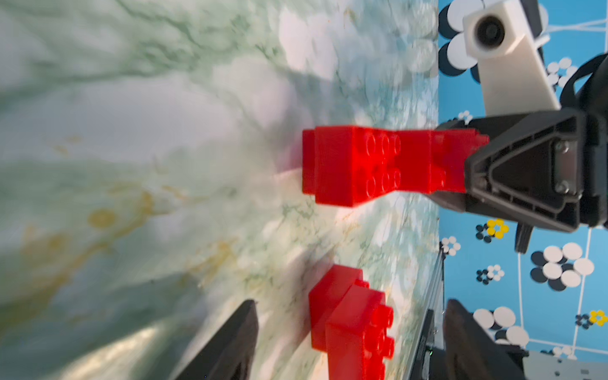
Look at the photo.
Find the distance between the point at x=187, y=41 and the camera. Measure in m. 0.091
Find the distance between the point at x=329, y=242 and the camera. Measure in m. 0.181
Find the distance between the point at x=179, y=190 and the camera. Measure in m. 0.094
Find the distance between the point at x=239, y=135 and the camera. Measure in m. 0.112
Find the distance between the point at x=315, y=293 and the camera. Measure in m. 0.164
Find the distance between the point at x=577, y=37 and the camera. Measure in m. 0.473
